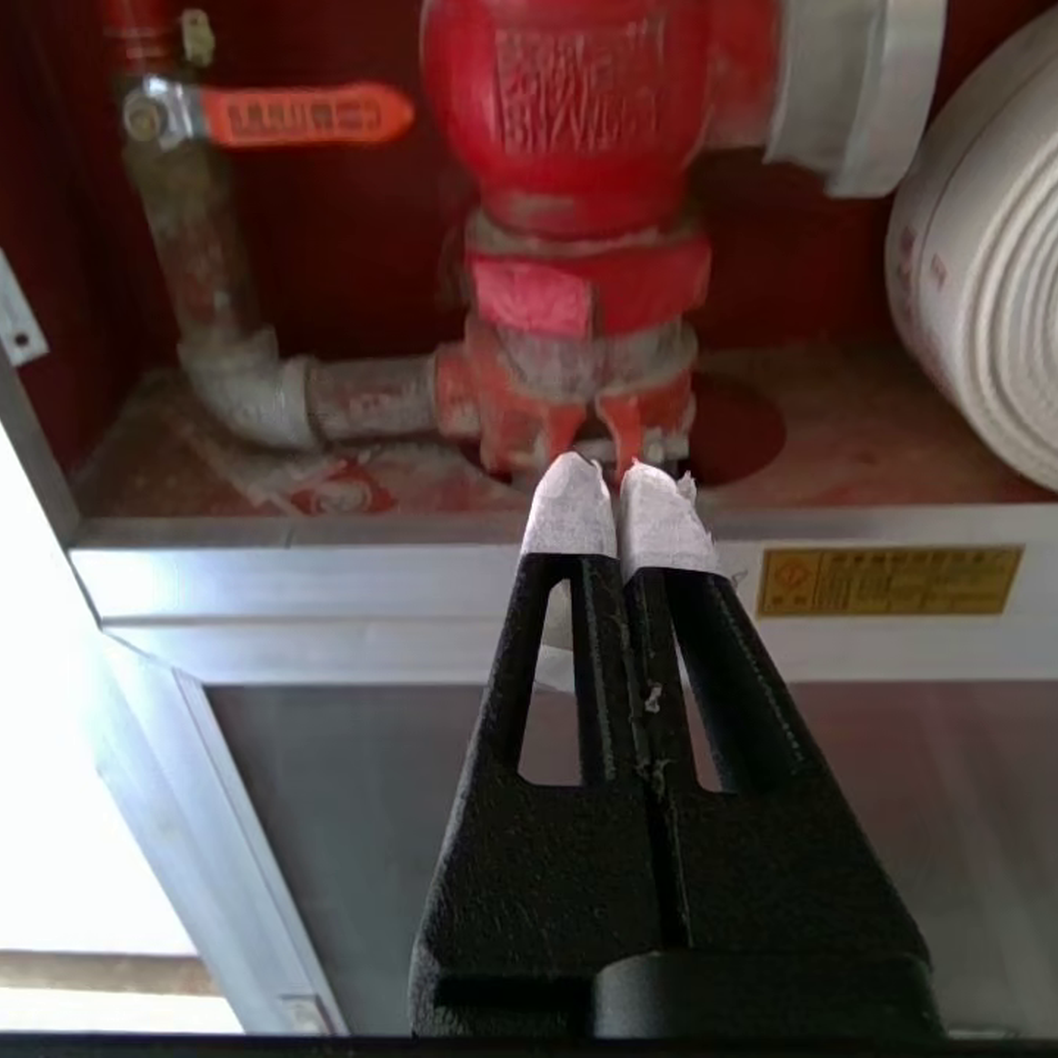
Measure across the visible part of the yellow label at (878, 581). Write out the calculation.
True size ≈ 9.2 cm
Edge pixels: (760, 582), (1013, 580)
Apparent size = √((1013 - 760)² + (582 - 580)²) = 253 px
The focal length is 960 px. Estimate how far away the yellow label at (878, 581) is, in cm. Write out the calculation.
Distance from the camera = focal length × true size / apparent size = 960 × 9.2 / 253 = 34.9 cm
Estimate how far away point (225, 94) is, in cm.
31.3
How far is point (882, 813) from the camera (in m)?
0.45
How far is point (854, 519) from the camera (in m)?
0.35
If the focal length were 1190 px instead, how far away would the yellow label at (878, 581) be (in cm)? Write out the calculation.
Distance from the camera = focal length × true size / apparent size = 1190 × 9.2 / 253 = 43.3 cm
